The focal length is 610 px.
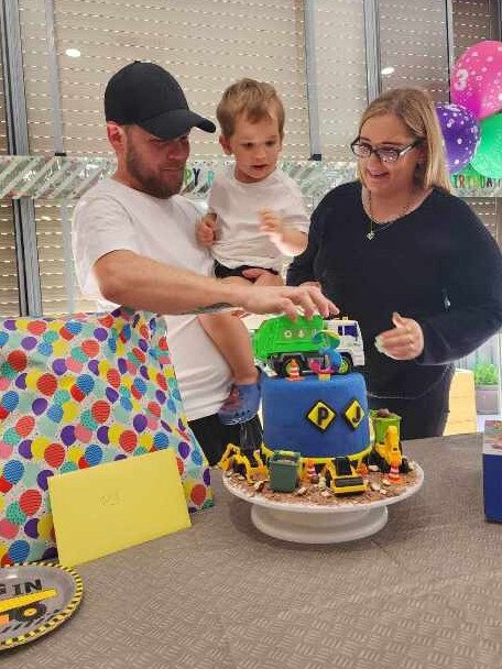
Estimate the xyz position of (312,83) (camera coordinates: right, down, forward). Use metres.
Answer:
(0.45, -1.87, 4.54)

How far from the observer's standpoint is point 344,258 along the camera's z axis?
1.75 meters

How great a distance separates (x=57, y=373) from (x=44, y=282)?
10.8 ft

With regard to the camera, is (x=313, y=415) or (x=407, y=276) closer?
(x=313, y=415)

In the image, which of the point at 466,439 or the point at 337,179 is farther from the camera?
the point at 337,179

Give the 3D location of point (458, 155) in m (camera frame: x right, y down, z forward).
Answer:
(1.39, -1.20, 4.09)

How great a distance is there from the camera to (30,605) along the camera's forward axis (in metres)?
0.75

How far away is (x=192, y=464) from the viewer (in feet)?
3.44

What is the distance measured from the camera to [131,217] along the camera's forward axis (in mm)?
1434

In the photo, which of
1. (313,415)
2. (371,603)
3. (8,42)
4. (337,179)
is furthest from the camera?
(337,179)

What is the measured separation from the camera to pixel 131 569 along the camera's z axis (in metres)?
0.85

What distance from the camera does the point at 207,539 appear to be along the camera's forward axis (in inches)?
37.0

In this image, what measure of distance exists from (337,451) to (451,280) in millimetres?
860

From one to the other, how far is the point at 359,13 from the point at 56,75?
93.0 inches

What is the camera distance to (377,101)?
1.71 meters

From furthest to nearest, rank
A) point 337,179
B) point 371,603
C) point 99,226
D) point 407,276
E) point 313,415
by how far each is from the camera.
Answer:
point 337,179 > point 407,276 > point 99,226 > point 313,415 > point 371,603

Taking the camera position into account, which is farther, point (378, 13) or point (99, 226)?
point (378, 13)

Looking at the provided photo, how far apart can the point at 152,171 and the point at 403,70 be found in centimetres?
403

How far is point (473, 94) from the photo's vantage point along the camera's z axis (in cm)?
423

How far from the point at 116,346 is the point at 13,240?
10.6 feet

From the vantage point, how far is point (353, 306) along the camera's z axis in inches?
67.9

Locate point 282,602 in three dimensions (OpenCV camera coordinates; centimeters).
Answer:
(4, 33, 74)

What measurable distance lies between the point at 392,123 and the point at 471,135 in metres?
2.75
